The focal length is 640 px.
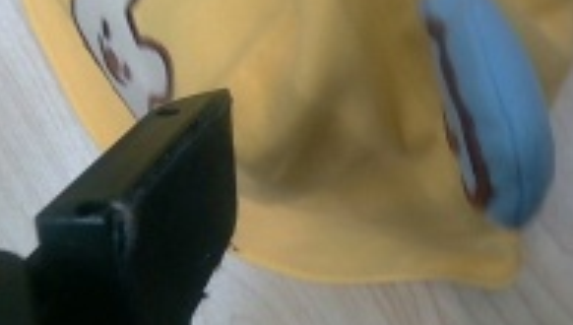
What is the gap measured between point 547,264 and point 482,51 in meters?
0.164

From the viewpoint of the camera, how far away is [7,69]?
0.798ft

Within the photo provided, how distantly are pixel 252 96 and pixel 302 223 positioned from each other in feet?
0.324

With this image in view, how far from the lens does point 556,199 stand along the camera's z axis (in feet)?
0.777

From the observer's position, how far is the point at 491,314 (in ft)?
0.789

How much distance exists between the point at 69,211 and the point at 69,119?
7.22 inches

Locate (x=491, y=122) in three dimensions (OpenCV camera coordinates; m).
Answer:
(0.034, -0.006, 0.102)

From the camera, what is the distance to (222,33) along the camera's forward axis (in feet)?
0.440

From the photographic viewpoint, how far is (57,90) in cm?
24.3

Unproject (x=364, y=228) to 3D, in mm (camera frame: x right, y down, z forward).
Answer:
(27, 22, 215)

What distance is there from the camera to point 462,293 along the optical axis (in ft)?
0.789

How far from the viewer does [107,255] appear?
0.226ft

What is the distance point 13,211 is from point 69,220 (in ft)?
0.630

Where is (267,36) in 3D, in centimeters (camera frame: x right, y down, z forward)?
(-0.3, -2.5, 12.7)

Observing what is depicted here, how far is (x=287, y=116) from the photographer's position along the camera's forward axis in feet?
0.404

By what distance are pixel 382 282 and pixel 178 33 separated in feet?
0.429

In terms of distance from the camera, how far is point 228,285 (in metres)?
0.244
